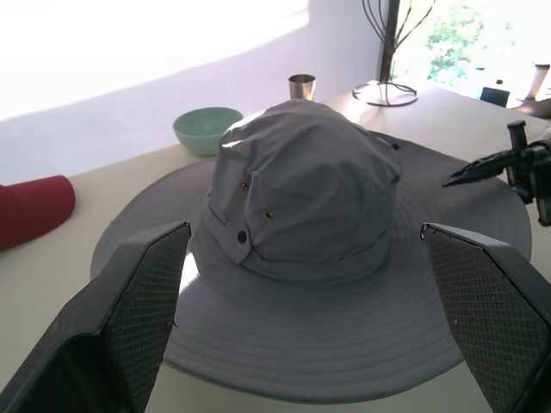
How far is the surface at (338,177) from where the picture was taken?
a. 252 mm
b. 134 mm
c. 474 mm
a
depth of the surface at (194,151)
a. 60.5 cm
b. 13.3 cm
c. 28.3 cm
a
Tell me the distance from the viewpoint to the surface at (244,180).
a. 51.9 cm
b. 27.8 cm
b
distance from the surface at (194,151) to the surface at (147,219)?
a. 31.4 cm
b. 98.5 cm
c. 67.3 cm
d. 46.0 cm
a
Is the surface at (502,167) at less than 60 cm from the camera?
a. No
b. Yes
b
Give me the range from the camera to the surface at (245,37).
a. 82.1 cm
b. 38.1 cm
a
